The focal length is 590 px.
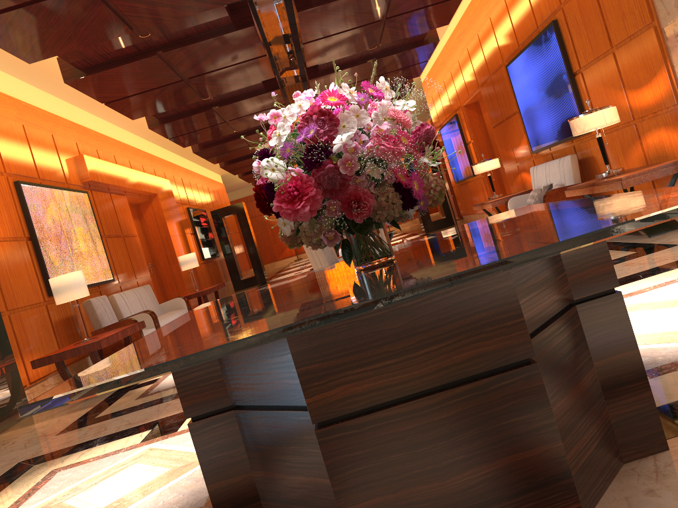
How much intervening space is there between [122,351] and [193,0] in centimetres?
452

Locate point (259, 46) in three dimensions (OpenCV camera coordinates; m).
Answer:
(-0.96, -2.22, 7.08)

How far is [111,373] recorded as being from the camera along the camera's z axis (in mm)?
1233

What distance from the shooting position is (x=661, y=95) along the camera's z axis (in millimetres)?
5625

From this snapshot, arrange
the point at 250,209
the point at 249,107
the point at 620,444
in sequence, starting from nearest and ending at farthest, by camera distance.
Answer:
the point at 620,444
the point at 249,107
the point at 250,209

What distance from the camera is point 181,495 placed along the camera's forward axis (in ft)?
8.25

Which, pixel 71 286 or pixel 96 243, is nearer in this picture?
pixel 71 286

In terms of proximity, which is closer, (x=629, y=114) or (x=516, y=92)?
(x=629, y=114)

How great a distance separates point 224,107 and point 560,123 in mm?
5050

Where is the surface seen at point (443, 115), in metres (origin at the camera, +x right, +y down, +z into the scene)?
(2.57, -2.82, 14.35)

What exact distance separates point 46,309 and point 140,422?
11.7ft

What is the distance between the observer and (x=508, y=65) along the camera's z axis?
905 cm

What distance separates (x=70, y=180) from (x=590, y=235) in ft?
28.9

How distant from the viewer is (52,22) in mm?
4984

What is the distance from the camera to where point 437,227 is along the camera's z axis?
17.4 metres

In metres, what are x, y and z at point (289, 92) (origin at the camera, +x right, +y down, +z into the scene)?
(-1.13, -3.11, 13.26)

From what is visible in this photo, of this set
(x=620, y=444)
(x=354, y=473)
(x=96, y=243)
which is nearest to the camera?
(x=354, y=473)

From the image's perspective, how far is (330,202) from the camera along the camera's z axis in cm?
177

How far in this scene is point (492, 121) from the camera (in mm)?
10839

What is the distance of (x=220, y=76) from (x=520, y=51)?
4281 millimetres

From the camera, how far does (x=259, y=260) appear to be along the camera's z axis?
684 inches

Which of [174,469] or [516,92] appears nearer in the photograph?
[174,469]

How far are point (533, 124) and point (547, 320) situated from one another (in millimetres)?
7846
